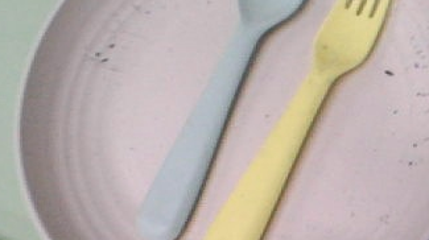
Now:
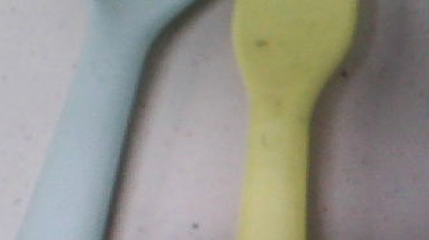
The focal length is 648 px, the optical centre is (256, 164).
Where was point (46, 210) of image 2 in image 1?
[206, 101]
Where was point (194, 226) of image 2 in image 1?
[267, 115]
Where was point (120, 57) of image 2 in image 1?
[246, 42]
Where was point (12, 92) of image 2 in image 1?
[200, 56]
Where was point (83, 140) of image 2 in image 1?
[226, 74]
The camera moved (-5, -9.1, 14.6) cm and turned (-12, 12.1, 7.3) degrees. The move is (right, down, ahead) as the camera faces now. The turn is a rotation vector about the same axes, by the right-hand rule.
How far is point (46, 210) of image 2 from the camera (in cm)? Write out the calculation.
Match in image 1: (206, 101)
Lens distortion: small
Without the rotation = (206, 101) rotated by (12, -12.1, -7.3) degrees = (41, -30)
Parallax in y = -30 - 210 = -240 px
Pixels from centre = -30 - 164 = -194 px
Depth = (focal length * move down - pixels from centre * move ahead) / parallax = (648 * (-9.1) - (-194) * 14.6) / (-240) = (-5896.8 - (-2832.4)) / (-240) = -3064.4 / (-240) = 12.8 cm
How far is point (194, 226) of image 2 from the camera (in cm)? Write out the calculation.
Match in image 1: (267, 115)
Lens distortion: small
Without the rotation = (267, 115) rotated by (12, -12.1, -7.3) degrees = (110, -20)
Parallax in y = -20 - 226 = -246 px
Pixels from centre = -20 - 164 = -184 px
Depth = (focal length * move down - pixels from centre * move ahead) / parallax = (648 * (-9.1) - (-184) * 14.6) / (-246) = (-5896.8 - (-2686.4)) / (-246) = -3210.4 / (-246) = 13.1 cm
